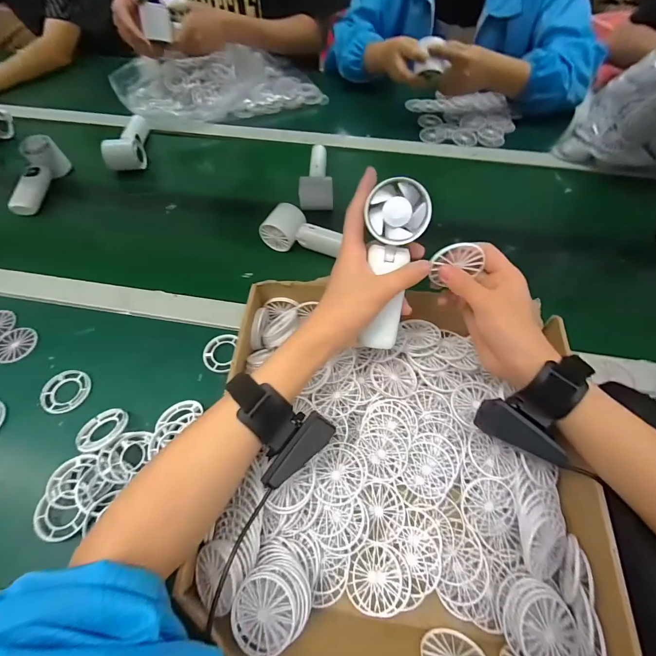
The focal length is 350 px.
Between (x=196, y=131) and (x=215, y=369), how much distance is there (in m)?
0.590

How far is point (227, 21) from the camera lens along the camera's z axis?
70.0cm

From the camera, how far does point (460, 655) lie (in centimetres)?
28.8

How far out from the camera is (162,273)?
81.9 centimetres

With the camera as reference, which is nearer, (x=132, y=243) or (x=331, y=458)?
(x=331, y=458)

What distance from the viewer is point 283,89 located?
76.8cm

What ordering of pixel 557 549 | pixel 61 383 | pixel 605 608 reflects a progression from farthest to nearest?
pixel 61 383, pixel 557 549, pixel 605 608

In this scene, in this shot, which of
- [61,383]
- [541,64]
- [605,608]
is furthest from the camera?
[541,64]

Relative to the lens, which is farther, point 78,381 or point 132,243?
point 132,243

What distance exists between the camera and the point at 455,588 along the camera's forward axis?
1.019 feet

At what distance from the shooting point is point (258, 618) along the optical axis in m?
0.280

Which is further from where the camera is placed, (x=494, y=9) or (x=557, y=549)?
(x=494, y=9)

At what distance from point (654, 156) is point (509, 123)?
26.4cm

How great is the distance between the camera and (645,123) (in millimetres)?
544

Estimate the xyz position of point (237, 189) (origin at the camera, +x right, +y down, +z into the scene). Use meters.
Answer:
(-0.271, -0.418, 1.027)

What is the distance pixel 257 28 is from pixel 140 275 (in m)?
0.610

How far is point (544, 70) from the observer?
2.105 feet

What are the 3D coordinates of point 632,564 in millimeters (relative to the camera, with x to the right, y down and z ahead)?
(230, 178, 271)

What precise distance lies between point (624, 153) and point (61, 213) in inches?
39.96

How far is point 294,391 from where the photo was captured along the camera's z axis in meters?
0.302

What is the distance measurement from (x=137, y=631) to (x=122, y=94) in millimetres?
995

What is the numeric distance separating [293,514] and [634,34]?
1498 millimetres

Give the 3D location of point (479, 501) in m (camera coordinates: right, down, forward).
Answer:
(0.143, 0.163, 0.337)
